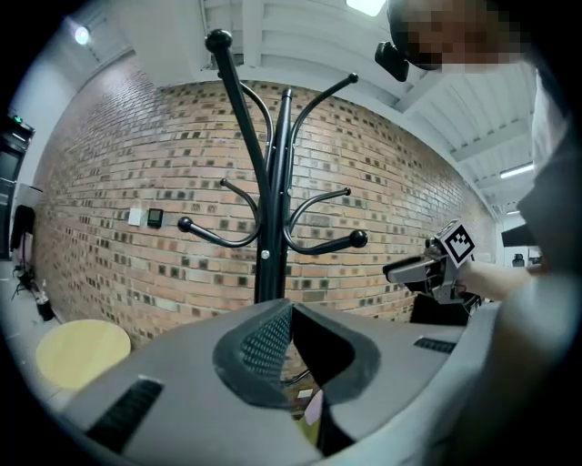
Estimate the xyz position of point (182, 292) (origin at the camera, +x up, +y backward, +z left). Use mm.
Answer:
(-298, -528, 537)

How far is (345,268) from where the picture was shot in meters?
0.681

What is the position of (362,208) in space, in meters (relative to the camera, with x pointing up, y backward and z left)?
(0.130, -0.724, -0.398)

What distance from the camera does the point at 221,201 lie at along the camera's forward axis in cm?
59.3

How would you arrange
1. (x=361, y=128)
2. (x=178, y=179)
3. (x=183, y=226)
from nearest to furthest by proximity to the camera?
(x=183, y=226) → (x=178, y=179) → (x=361, y=128)

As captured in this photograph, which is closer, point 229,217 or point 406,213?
point 229,217

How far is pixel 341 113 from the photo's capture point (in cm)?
75.9

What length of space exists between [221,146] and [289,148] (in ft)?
1.991

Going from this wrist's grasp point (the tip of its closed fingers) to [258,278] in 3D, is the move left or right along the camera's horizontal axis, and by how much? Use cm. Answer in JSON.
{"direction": "left", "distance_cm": 6.1}

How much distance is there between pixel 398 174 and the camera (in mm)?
810

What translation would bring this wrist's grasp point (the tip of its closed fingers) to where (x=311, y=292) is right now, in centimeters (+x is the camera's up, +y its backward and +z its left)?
(-25.0, -53.1, -8.6)

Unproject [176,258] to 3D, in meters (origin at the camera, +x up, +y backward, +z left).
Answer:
(-0.132, -0.536, 0.555)

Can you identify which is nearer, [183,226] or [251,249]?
[183,226]

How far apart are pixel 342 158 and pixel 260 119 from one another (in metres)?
0.532

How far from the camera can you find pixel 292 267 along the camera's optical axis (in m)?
0.632

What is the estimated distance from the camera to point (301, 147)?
2.236ft

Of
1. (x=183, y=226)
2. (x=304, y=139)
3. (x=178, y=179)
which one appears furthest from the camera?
(x=304, y=139)

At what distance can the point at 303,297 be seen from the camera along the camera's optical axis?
632 millimetres

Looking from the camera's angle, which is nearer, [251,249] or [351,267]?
[251,249]

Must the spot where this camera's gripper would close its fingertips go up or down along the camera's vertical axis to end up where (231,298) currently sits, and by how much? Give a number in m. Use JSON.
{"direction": "down", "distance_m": 0.263}

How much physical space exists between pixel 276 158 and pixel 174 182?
68.1 cm

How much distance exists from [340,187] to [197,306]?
960 mm

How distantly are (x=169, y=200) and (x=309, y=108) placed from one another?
73.3 centimetres

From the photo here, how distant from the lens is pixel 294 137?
23.1cm

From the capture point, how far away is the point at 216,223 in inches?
22.97

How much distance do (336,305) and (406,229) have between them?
69.6 cm

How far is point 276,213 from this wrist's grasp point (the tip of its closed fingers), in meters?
0.134
